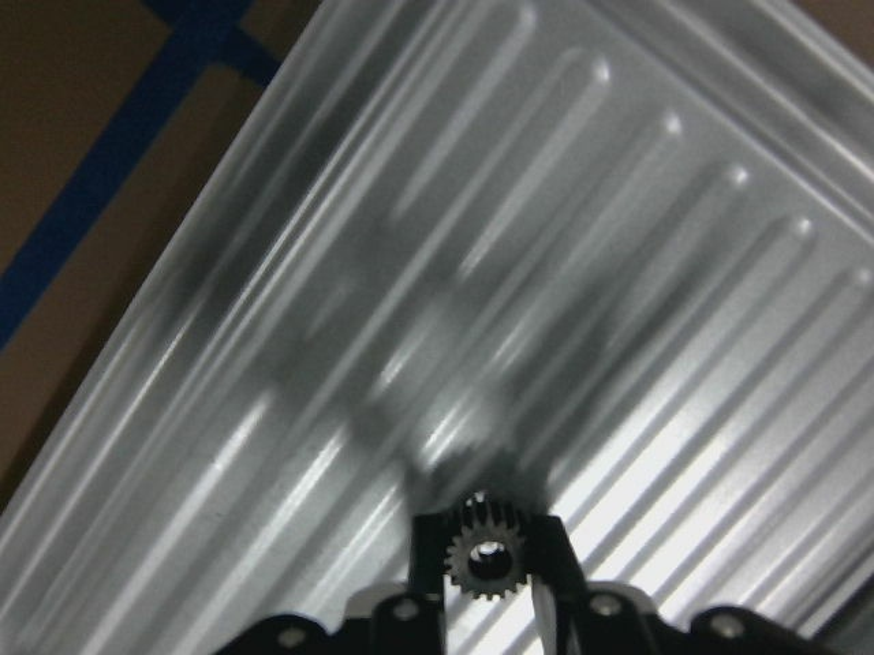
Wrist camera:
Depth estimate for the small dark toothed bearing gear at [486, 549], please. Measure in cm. 14.9 cm.
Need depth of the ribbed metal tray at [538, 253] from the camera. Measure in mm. Its depth is about 145 mm.
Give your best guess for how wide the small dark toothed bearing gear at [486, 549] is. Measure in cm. It measures about 1.7 cm.
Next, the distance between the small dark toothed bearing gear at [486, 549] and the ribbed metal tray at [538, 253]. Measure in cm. About 7.0 cm, straight-line.
